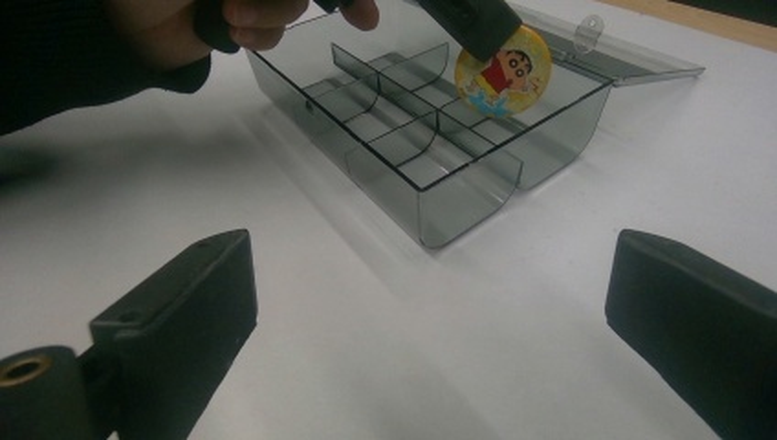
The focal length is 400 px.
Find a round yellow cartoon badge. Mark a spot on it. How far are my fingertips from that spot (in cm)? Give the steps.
Where the fingertips would meet: at (419, 243), depth ≈ 11.2 cm
Round yellow cartoon badge: at (503, 83), depth ≈ 19.0 cm
Ahead = object depth - fingertip depth = 19.0 - 11.2 = 7.8 cm
Right of the fingertips ≈ 4.6 cm
Down from the fingertips ≈ -7.2 cm
Straight-line distance = √(ahead² + right² + down²) = √(7.8² + 4.6² + (-7.2)²) = 11.6 cm
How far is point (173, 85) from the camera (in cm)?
23.2
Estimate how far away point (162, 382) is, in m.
0.06
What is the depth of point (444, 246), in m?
0.19
